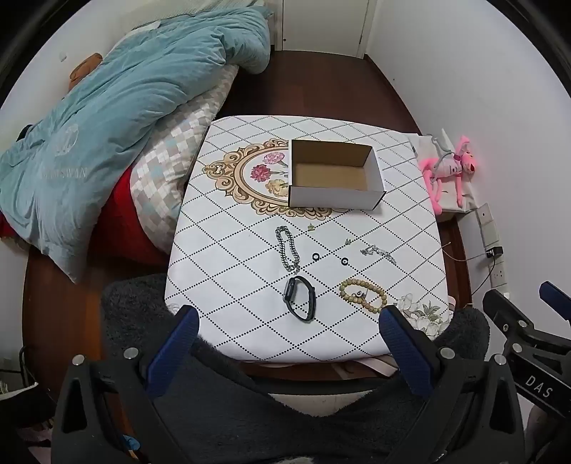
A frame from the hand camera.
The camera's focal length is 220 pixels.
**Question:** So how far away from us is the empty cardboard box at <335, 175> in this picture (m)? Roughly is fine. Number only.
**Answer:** 0.46

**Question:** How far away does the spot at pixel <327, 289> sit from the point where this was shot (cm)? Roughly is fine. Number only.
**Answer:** 37

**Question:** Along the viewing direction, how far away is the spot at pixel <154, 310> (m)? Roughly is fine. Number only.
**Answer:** 0.29

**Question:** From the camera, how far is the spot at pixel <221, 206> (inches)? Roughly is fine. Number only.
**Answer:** 17

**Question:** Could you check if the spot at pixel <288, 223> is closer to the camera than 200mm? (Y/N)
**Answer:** N

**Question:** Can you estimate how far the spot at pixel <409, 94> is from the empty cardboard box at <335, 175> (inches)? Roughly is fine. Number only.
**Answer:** 52

